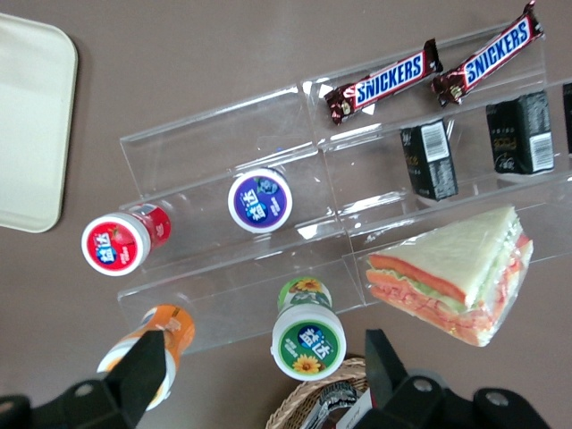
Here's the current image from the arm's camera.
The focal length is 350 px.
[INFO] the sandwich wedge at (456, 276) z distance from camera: 23.5 cm
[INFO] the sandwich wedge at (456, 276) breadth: 11.4 cm
